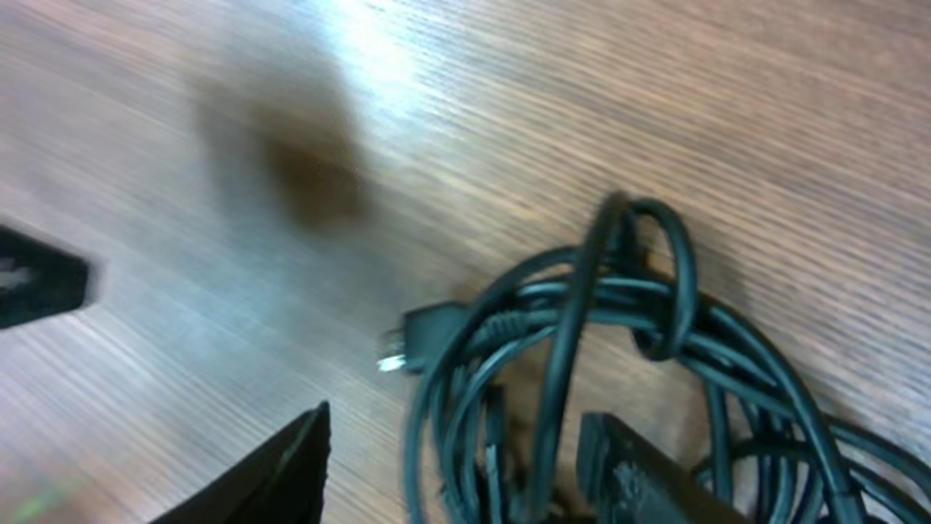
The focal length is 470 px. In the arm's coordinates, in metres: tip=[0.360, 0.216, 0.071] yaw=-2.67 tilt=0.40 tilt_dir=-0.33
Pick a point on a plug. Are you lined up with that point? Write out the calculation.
Plug: at (412, 344)
Spot straight below the gripper: (512, 345)
Offset right in the image ≈ -0.036 m
Offset up in the image ≈ -0.004 m
Image right, in the arm's axes = (cos(yaw), sin(yaw)) = (cos(-2.67), sin(-2.67)) = (-0.891, -0.454)
Image up, in the arm's axes = (-sin(yaw), cos(yaw)) = (0.454, -0.891)
Move = offset right · image right + offset up · image up = -0.036 · (-0.891, -0.454) + (-0.004) · (0.454, -0.891) = (0.030, 0.020) m
New position = tip + move = (0.360, 0.216) + (0.030, 0.020) = (0.390, 0.236) m
Distance to move = √(0.030² + 0.020²) = 0.036 m
Lined up (within 0.02 m)? 0.036 ≥ 0.02, so no
